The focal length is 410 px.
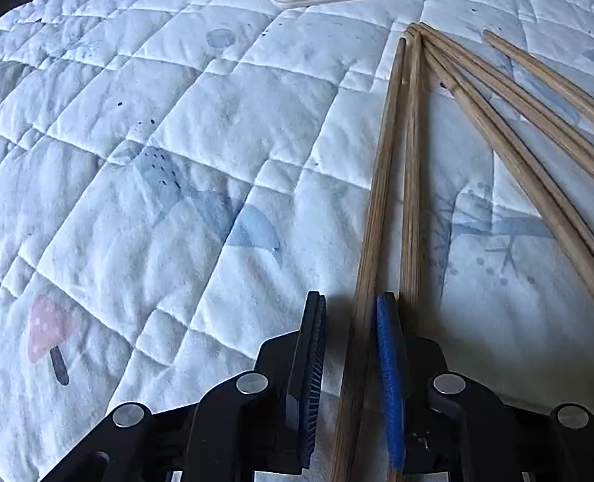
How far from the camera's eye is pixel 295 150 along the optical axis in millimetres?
174

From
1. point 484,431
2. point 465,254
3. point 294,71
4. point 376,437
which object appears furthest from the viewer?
point 294,71

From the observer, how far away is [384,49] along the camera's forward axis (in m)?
0.221

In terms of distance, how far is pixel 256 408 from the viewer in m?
0.069

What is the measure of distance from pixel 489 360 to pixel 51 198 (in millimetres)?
196

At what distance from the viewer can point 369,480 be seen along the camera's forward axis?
100 millimetres

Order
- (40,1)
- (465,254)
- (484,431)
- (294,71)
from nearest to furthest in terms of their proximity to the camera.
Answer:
(484,431)
(465,254)
(294,71)
(40,1)

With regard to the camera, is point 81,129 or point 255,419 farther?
point 81,129

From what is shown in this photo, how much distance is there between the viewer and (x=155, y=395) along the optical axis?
0.118 m

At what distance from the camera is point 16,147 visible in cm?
19.4

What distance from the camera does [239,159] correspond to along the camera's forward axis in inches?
6.80

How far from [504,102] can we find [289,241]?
0.460 feet

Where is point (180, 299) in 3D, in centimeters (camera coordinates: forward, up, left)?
(13.7, -2.1, 4.1)

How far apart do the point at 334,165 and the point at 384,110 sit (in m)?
0.042

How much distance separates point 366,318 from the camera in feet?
0.415

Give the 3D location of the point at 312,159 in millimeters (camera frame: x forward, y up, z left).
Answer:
(170, 35, -6)

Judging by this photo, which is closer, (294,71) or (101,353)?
(101,353)

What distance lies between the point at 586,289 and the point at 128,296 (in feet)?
0.555

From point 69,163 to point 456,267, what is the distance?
185 millimetres

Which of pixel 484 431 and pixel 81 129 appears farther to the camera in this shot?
pixel 81 129

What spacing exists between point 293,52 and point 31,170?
6.48 inches

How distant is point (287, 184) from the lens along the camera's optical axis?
163 mm

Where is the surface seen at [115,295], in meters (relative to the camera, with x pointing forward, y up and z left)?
(0.139, -0.021, 0.068)
